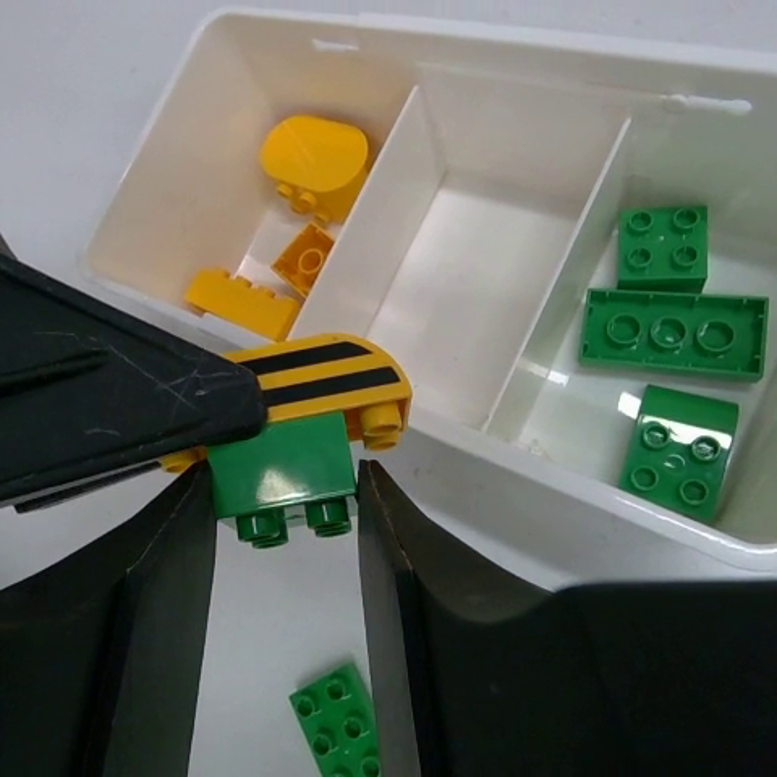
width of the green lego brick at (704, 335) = 3.0 cm.
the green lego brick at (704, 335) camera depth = 24.5 cm.
